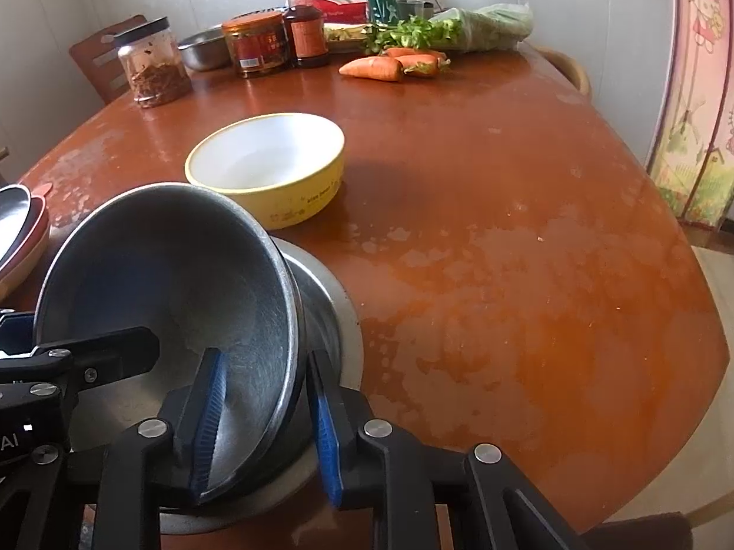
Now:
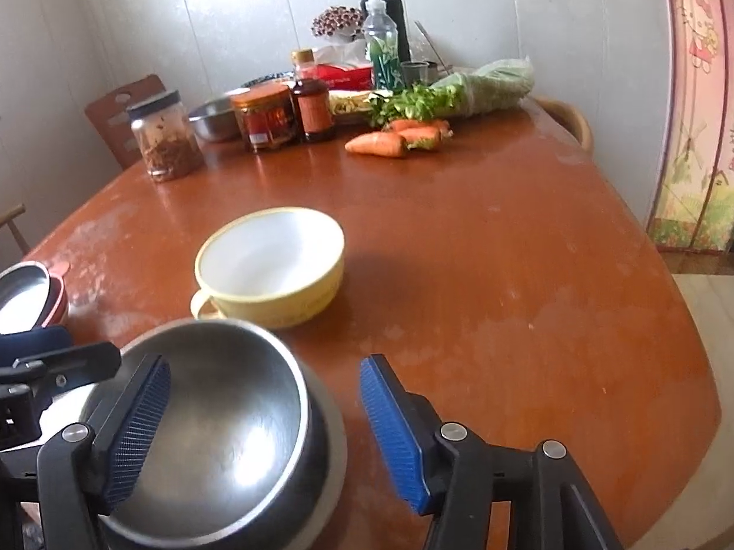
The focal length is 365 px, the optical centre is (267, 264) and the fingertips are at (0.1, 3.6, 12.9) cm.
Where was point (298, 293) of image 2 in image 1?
[297, 184]
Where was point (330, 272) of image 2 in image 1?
[330, 165]
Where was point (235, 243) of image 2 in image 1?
[228, 147]
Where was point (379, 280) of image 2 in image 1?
[380, 186]
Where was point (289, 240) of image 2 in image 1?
[284, 144]
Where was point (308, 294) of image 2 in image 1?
[307, 188]
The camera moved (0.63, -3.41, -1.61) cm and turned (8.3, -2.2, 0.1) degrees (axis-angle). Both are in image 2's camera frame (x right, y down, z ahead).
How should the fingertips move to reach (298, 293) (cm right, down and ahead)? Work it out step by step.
Match in image 1: (297, 184)
Lens distortion: small
Corrected for the turn = (297, 184) rotated by (-8.3, 2.2, -0.1) degrees = (310, 238)
Shift in y = 238 - 293 = -55 px
Pixels from centre = 238 - 264 = -26 px
Depth = (focal length × move down - pixels from centre × move ahead) / shift = (365 × (-3.41) - (-26) × (-1.61)) / (-55) = (-1244.65 - 41.86) / (-55) = -1286.51 / (-55) = 23.4 cm
Right of the camera = (x - centre x) × depth / focal length = (298 - 267) × 23.4 / 365 = 2.0 cm
Down from the camera = (y - centre y) × depth / focal length = (293 - 264) × 23.4 / 365 = 1.9 cm
From the fingertips = (right, down, depth) - fingertips = (2.0, 1.9, 23.4) - (0.1, 3.6, 12.9) = (1.9, -1.7, 10.5) cm
Is that point where the fingertips would close? no
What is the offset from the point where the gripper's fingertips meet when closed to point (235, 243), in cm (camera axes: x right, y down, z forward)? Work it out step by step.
Match in image 1: (228, 147)
Lens distortion: too large to triangulate
Estimated depth ≈ 30.8 cm
Right of the camera = (x - centre x) × depth / focal length = (235 - 267) × 30.8 / 365 = -2.7 cm
Down from the camera = (y - centre y) × depth / focal length = (243 - 264) × 30.8 / 365 = -1.8 cm
From the fingertips = (right, down, depth) - fingertips = (-2.7, -1.8, 30.8) - (0.1, 3.6, 12.9) = (-2.8, -5.4, 17.9) cm
Is that point where the fingertips would close? no
